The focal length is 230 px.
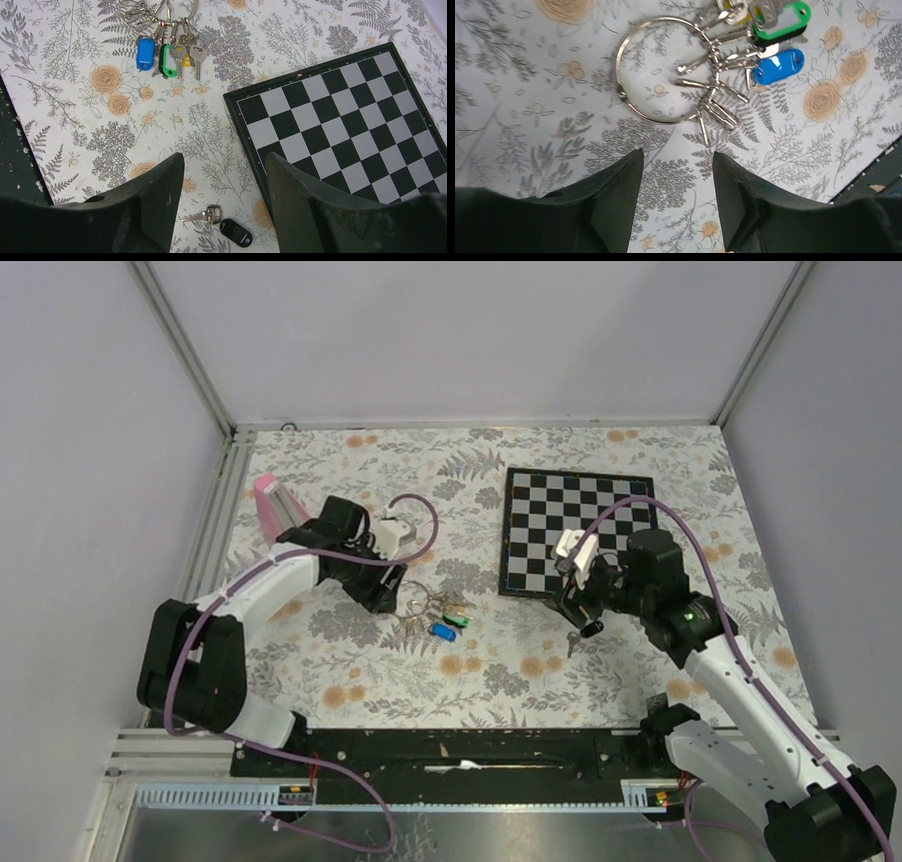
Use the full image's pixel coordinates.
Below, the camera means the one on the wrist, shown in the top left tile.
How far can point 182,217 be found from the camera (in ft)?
0.97

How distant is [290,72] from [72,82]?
1.041 ft

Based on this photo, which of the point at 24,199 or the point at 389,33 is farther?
the point at 389,33

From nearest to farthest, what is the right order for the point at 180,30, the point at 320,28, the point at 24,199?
the point at 24,199 → the point at 180,30 → the point at 320,28

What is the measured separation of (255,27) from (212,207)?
0.938 ft

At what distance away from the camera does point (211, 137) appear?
322 millimetres

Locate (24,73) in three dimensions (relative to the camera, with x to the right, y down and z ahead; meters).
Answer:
(-0.264, -0.073, 0.295)

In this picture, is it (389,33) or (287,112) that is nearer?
(287,112)

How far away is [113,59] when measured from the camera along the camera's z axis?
0.32 meters

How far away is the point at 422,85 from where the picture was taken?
408mm

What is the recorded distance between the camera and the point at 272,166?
129 mm

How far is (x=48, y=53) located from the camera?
0.999 ft

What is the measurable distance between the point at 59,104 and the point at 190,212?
0.22m

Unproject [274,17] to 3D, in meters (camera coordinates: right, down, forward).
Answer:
(0.081, -0.186, 0.379)

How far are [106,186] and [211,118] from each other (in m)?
0.16

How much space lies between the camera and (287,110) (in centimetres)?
32.8

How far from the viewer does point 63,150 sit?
0.28 meters

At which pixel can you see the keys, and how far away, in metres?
(212, 214), 0.300 metres
